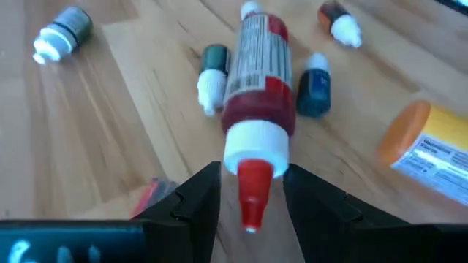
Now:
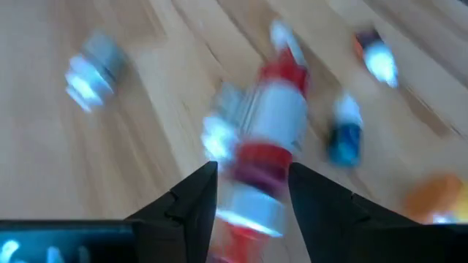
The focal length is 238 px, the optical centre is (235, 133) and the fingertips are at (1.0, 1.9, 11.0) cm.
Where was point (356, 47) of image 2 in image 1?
[323, 22]
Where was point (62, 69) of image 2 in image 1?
[31, 39]
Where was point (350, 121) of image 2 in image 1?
[321, 69]
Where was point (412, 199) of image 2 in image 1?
[384, 140]
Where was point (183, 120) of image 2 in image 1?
[150, 84]
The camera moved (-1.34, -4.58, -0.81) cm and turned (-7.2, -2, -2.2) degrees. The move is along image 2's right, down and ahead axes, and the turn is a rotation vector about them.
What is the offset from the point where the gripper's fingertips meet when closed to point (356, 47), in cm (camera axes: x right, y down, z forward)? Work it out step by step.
Match in image 1: (323, 22)
Lens distortion: small
Corrected for the turn = (323, 22) rotated by (7.2, 2, 2.2) degrees = (344, -15)
Disparity in y = -15 - 47 = -62 px
Pixels from centre = -15 - 133 = -148 px
Depth = (focal length * move down - pixels from centre * move ahead) / disparity = (238 * (-4.58) - (-148) * (-0.81)) / (-62) = (-1090.04 - 119.88) / (-62) = -1209.92 / (-62) = 19.5 cm
Right of the camera = (x - centre x) * depth / focal length = (356 - 235) * 19.5 / 238 = 9.9 cm
Down from the camera = (y - centre y) * depth / focal length = (47 - 133) * 19.5 / 238 = -7.0 cm
From the fingertips = (right, down, depth) - fingertips = (9.9, -7.0, 19.5) - (1.0, 1.9, 11.0) = (8.9, -8.9, 8.5) cm
Between the fingers? no
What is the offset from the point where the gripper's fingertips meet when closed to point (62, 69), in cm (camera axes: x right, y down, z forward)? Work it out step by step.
Match in image 1: (31, 39)
Lens distortion: small
Corrected for the turn = (31, 39) rotated by (7.2, 2, 2.2) degrees = (38, -2)
Disparity in y = -2 - 69 = -71 px
Pixels from centre = -2 - 133 = -135 px
Depth = (focal length * move down - pixels from centre * move ahead) / disparity = (238 * (-4.58) - (-135) * (-0.81)) / (-71) = (-1090.04 - 109.35) / (-71) = -1199.39 / (-71) = 16.9 cm
Right of the camera ~ -12.5 cm
Down from the camera ~ -4.6 cm
From the fingertips = (right, down, depth) - fingertips = (-12.5, -4.6, 16.9) - (1.0, 1.9, 11.0) = (-13.5, -6.5, 5.9) cm
Between the fingers? no
